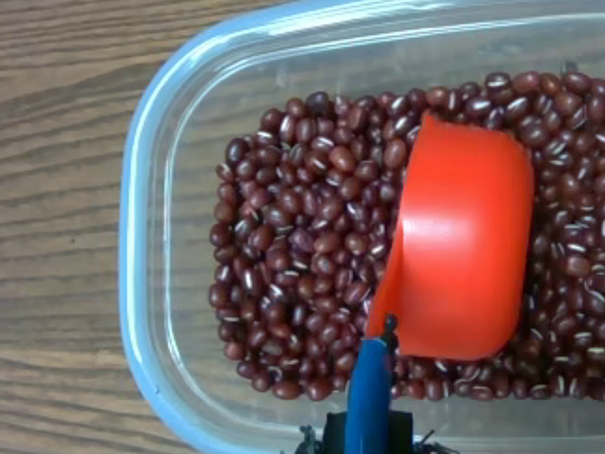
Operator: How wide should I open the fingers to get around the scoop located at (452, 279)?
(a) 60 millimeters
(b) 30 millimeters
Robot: (b)
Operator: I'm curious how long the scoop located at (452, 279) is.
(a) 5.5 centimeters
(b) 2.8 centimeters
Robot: (a)
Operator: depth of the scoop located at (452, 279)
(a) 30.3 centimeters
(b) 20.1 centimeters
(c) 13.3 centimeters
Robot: (c)
